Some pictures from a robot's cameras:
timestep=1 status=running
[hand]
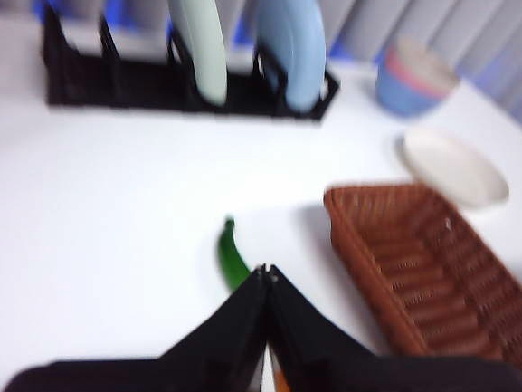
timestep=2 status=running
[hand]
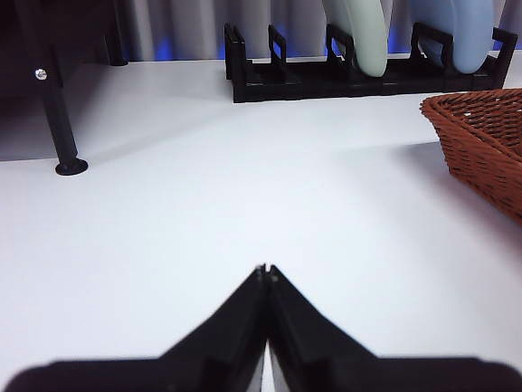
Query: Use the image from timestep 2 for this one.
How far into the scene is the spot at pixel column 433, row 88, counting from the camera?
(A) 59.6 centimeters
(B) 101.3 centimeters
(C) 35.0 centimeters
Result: A
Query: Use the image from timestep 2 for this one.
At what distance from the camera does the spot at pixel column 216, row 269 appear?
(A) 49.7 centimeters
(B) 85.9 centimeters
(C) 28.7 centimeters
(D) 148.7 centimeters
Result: C
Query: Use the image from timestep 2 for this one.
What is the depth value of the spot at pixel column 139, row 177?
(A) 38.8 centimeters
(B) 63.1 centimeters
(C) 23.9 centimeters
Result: A
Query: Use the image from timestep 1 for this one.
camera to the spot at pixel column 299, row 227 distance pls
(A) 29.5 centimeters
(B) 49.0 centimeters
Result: B
